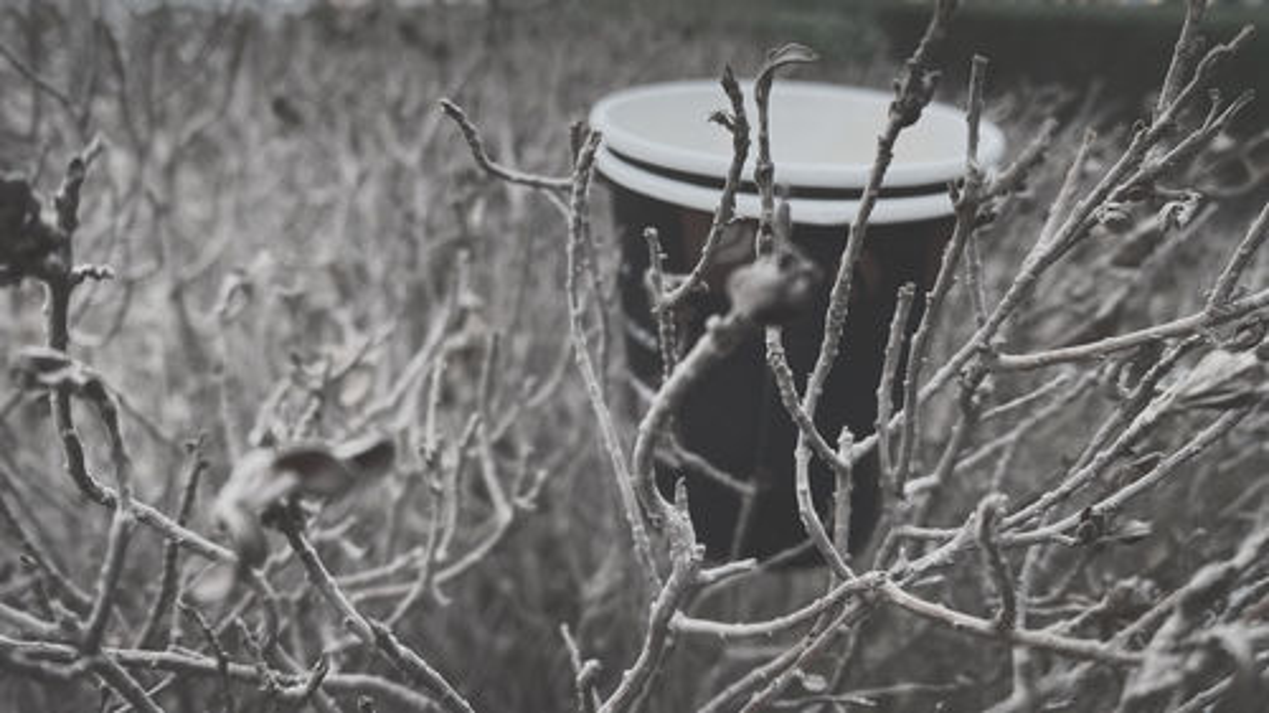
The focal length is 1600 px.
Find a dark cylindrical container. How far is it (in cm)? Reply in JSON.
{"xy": [821, 209], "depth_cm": 33.1}
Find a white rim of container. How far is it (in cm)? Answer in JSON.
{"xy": [788, 171], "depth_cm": 32.9}
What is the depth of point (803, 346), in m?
0.345
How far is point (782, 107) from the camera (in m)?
0.422
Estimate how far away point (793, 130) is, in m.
0.424
